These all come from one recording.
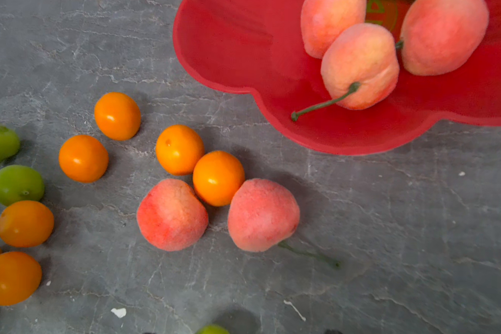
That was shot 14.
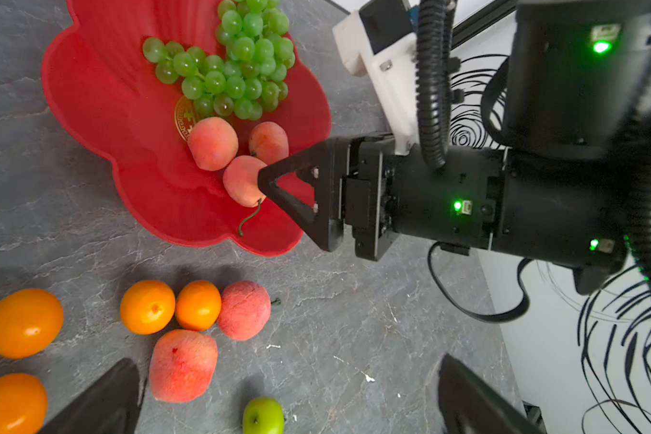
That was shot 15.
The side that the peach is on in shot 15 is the left.
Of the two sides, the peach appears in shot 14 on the left.
